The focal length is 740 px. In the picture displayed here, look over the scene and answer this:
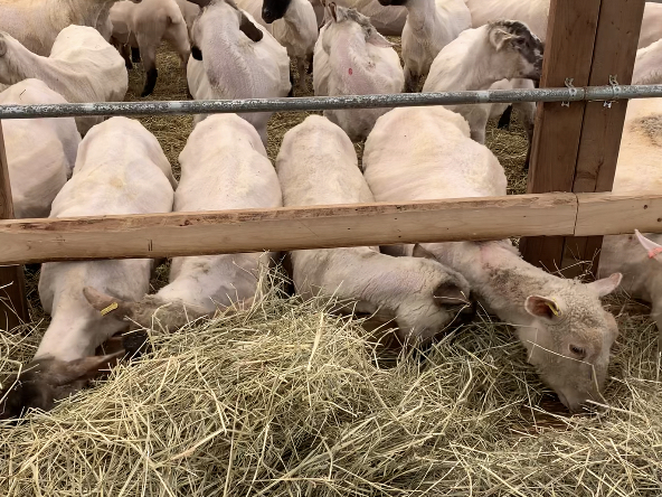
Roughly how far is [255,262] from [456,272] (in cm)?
114

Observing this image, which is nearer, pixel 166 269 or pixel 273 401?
pixel 273 401

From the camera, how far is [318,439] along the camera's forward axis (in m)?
2.88

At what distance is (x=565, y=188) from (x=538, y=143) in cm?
31

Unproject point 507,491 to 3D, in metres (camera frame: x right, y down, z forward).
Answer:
(0.69, 0.95, 2.95)

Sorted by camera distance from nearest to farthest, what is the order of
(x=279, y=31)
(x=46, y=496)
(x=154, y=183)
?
1. (x=46, y=496)
2. (x=154, y=183)
3. (x=279, y=31)

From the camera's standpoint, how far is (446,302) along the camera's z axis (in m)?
3.86

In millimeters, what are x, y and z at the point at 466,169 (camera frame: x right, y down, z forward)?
(898, -523, 4981)

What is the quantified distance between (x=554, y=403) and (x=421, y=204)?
1259 millimetres

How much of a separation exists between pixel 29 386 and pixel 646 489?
8.49 ft

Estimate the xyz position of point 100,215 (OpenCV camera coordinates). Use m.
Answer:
(-1.23, -0.18, 3.86)

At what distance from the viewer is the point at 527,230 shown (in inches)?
157

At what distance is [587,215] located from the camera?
4.05 meters

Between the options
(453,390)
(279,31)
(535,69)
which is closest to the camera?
(453,390)

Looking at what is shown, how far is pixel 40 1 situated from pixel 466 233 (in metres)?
6.55

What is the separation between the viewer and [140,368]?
10.1ft

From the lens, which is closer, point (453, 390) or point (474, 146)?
point (453, 390)

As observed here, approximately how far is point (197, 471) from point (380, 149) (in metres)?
3.47

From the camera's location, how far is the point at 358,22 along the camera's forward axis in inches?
282

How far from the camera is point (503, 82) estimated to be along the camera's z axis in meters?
6.92

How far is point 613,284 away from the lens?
3.85m

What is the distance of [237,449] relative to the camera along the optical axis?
2.76 m
